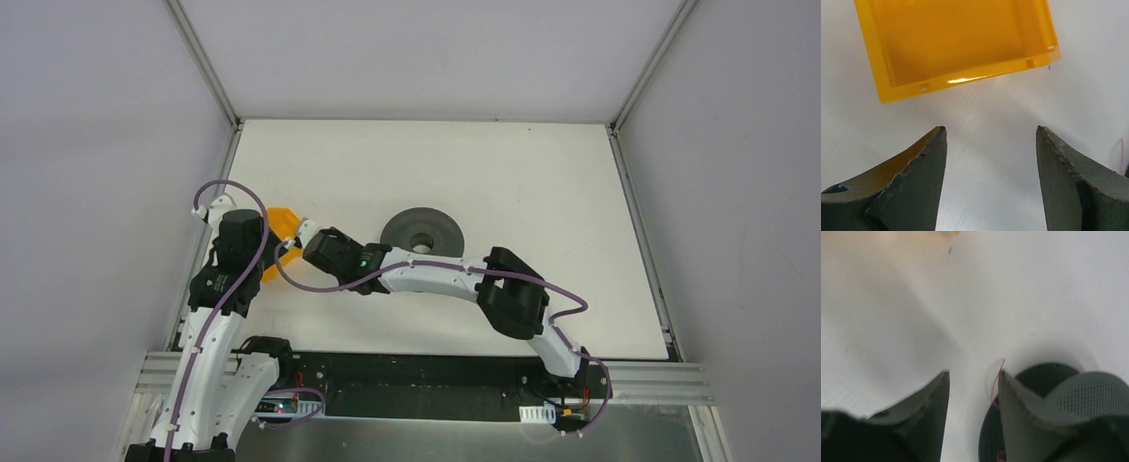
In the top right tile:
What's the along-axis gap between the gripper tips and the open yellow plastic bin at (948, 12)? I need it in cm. 19 centimetres
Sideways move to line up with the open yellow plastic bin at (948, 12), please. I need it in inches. Left by 2 inches
